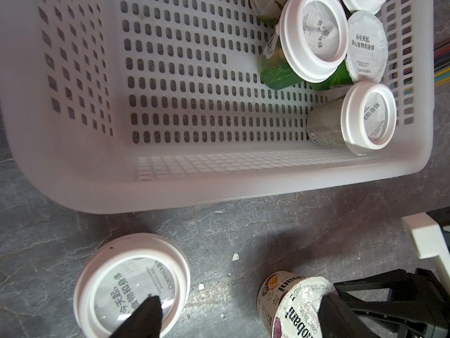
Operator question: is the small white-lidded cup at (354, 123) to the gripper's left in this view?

No

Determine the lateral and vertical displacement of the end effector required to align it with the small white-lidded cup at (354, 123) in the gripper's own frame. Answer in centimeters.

11.5 centimeters to the right; 4.2 centimeters up

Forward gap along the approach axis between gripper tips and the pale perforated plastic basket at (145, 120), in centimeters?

About 14.8 centimeters

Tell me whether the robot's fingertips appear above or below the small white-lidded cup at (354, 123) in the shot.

Below

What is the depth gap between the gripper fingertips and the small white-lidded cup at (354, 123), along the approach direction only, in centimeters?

About 15.7 centimeters

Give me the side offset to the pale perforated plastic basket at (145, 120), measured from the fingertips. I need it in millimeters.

92 millimeters to the left

